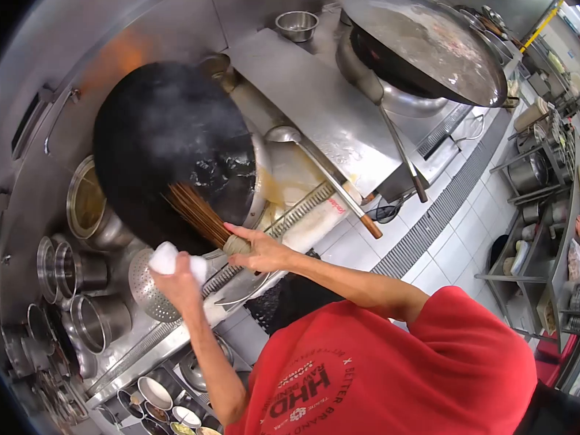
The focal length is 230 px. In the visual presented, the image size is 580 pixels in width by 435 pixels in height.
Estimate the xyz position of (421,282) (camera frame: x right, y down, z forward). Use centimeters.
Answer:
(90.0, 45.9, 131.8)

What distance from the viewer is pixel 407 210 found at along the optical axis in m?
1.361

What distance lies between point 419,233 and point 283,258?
1.387m

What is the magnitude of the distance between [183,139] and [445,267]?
1691mm

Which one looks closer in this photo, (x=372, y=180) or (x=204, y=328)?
(x=204, y=328)

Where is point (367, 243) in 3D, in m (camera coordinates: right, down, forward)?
(0.510, 0.170, 1.415)

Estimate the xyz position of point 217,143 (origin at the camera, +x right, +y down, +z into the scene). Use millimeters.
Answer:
(-202, -202, 574)

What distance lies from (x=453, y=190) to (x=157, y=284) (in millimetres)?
1890

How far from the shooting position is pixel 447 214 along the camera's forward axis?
55.77 inches

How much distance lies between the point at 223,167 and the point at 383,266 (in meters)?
1.270

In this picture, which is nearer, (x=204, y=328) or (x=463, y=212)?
(x=204, y=328)

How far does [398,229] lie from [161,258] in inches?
56.41

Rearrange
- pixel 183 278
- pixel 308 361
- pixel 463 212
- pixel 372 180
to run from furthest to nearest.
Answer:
pixel 463 212 > pixel 372 180 > pixel 183 278 > pixel 308 361

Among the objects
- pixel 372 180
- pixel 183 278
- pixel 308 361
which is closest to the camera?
pixel 308 361

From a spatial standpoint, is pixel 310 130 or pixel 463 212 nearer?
pixel 310 130

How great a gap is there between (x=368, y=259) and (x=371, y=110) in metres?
1.009

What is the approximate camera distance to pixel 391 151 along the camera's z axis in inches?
26.93

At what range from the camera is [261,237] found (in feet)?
1.336

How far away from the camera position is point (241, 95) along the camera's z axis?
790 millimetres

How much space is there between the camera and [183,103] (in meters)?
0.456

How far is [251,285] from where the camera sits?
634 millimetres

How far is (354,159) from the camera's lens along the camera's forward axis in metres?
0.685

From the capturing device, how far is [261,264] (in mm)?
377
